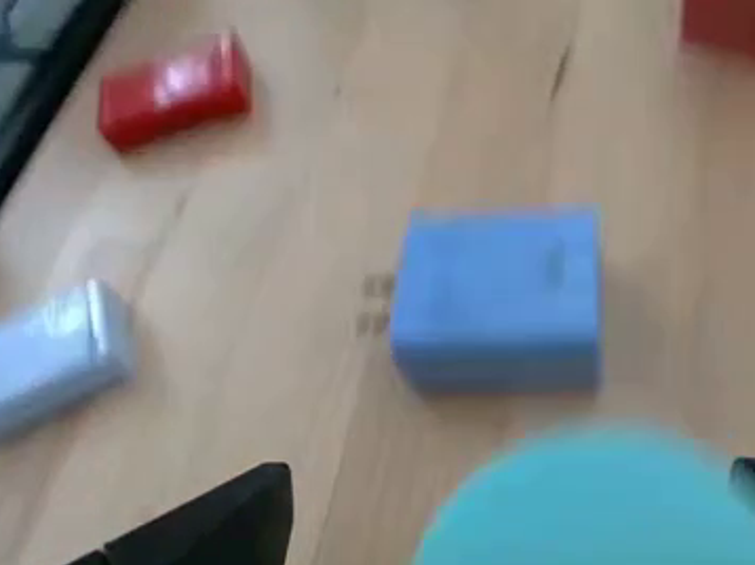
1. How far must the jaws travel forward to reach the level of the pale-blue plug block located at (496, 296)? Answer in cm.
8.1
